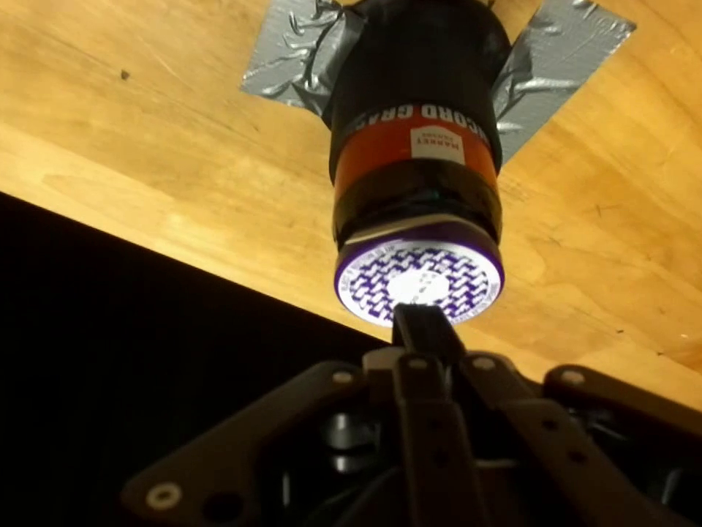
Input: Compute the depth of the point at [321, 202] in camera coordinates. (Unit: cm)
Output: 37.4 cm
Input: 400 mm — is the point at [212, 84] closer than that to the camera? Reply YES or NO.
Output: YES
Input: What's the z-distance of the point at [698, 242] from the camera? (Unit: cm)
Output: 39.7 cm
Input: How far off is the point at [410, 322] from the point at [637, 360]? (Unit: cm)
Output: 47.3 cm
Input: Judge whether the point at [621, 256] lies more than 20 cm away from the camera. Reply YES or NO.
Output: YES
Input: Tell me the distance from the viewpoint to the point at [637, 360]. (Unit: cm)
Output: 54.3 cm
